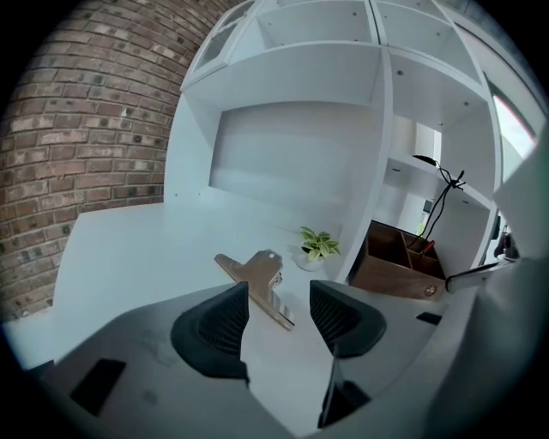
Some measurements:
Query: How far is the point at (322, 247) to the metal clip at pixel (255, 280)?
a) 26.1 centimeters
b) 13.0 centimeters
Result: b
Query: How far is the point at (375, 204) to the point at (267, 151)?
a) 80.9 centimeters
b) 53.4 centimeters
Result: b
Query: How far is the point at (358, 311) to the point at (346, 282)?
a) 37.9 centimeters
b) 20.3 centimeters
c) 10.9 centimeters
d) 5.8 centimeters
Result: b
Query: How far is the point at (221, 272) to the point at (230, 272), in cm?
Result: 1.6 centimeters
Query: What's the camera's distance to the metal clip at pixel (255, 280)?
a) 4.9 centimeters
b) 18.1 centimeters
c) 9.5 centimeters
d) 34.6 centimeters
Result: b
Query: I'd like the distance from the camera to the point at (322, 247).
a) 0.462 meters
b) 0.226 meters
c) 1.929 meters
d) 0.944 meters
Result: b
